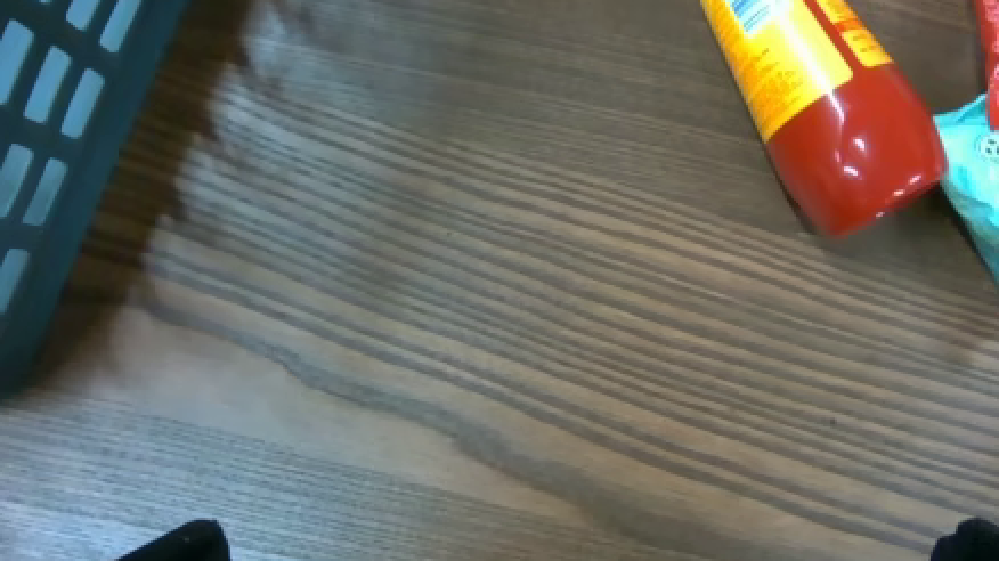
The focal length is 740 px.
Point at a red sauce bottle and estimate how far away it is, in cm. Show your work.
Location: (845, 119)
Opposite edges: (734, 76), (855, 16)
Size in the image = √((855 − 734)² + (76 − 16)²) = 135 px
True size ≈ 5.2 cm
Depth = focal length × true size ÷ size in the image = 740 × 5.2 ÷ 135 = 28.5 cm
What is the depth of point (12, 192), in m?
0.257
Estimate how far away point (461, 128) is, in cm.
33.8
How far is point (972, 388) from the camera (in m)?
0.336
